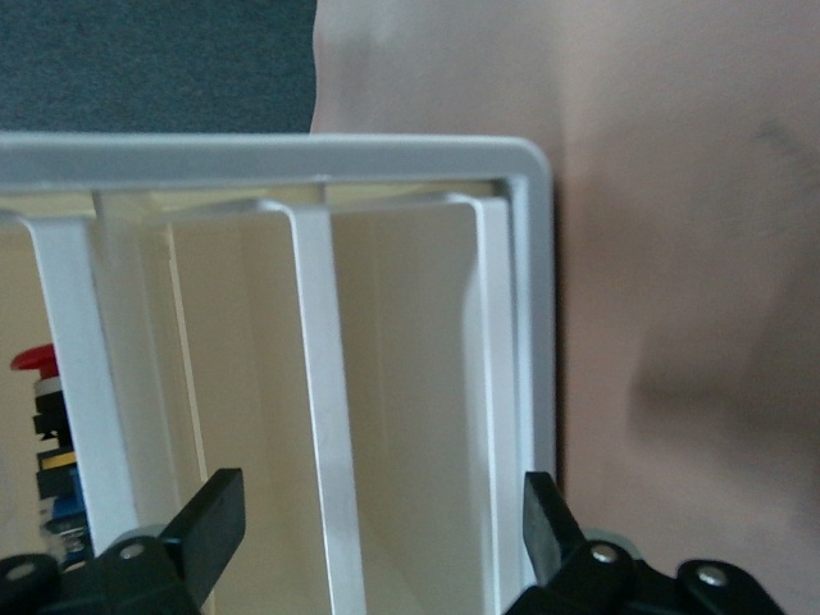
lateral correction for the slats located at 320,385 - left
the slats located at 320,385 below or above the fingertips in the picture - above
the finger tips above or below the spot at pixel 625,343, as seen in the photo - below
